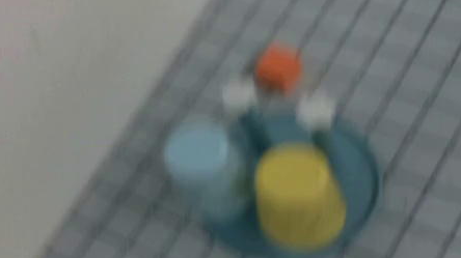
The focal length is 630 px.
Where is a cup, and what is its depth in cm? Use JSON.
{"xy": [298, 196], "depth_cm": 64.2}
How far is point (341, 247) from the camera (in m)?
0.71
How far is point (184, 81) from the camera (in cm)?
89.4
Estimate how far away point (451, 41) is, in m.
0.81
